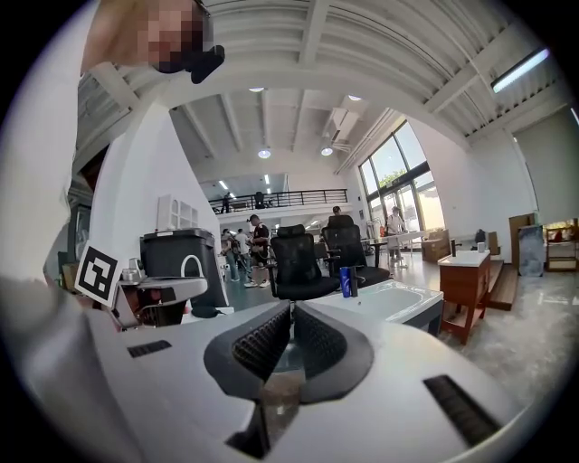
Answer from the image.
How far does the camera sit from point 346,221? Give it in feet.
5.7 feet from the camera.
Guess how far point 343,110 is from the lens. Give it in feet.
Maybe 12.0 feet.
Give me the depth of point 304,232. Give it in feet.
The camera is 5.6 feet from point 304,232.
